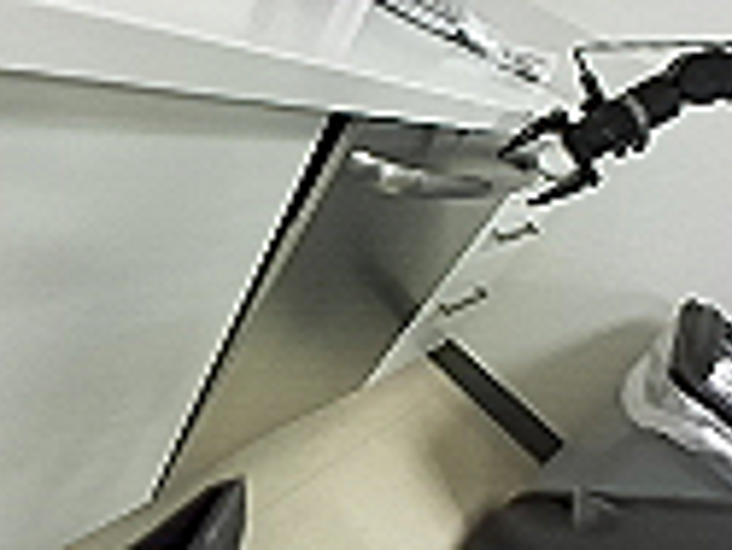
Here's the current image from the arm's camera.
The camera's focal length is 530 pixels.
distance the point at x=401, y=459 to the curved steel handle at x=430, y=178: 96.6 cm
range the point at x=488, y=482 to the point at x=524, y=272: 61.0 cm
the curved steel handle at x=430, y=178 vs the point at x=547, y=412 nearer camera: the curved steel handle at x=430, y=178
